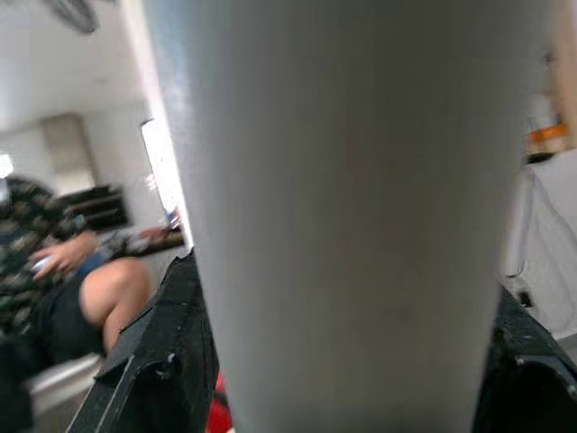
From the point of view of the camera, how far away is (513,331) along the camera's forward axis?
62 mm

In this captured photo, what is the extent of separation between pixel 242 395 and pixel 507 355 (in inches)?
1.74

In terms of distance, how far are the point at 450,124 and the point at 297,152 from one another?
0.018 metres

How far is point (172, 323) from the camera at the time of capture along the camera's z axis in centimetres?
6.4

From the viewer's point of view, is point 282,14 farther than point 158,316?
No

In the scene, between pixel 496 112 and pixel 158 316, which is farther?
pixel 158 316

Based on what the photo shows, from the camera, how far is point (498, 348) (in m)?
0.061

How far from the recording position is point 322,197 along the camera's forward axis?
0.146ft

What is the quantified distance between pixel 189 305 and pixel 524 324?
0.196 ft

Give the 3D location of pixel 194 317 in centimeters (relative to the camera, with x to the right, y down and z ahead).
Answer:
(-1.7, 1.9, 6.6)

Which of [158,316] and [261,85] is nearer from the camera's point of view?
[261,85]

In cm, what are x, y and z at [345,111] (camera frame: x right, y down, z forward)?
(0.6, -1.1, 4.1)

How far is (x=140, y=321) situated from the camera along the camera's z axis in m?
0.066

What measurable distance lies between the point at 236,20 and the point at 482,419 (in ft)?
0.244

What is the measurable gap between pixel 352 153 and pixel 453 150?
1.2 centimetres

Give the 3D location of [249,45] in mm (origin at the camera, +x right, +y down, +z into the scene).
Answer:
(-4, -18, 40)

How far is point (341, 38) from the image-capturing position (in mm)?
38

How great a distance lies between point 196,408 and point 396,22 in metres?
0.066

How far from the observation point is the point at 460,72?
0.131ft

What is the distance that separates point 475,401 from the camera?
0.204 ft

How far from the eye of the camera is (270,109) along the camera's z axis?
42mm
